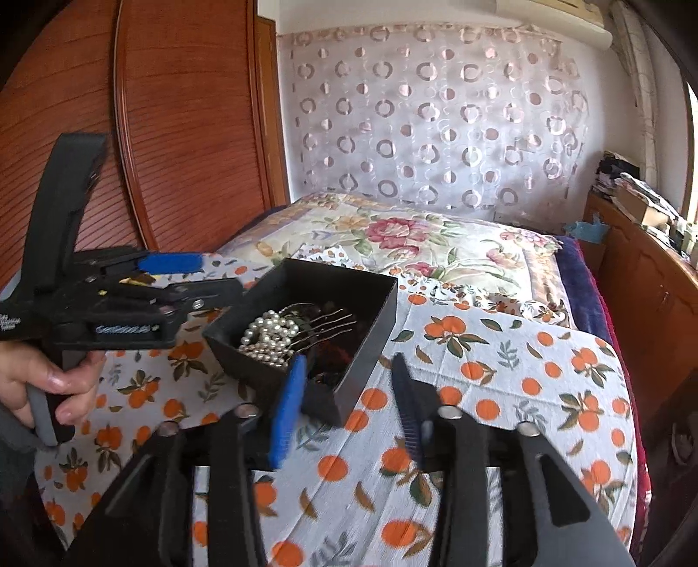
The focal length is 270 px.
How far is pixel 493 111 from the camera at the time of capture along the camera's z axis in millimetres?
1307

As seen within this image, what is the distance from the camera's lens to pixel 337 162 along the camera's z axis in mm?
1988

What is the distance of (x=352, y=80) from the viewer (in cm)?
153.2

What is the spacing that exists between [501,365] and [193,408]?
285mm

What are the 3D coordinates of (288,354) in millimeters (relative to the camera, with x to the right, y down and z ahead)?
(-47, 48, 207)

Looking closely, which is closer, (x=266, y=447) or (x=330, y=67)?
(x=266, y=447)

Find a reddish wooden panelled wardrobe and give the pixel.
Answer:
[131, 109]

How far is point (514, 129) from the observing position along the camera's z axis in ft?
4.299

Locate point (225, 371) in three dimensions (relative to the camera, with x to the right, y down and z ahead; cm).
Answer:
(-11.3, 7.1, 22.3)

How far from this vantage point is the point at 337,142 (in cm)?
188.7

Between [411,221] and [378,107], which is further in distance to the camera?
[378,107]

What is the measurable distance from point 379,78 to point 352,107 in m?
0.317

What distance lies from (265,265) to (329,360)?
0.224 metres

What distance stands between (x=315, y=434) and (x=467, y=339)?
168mm

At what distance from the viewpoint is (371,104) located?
5.274 ft

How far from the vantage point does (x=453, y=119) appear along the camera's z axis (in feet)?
4.791

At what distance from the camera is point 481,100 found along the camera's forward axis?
129.3 centimetres

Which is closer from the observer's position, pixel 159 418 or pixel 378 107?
pixel 159 418
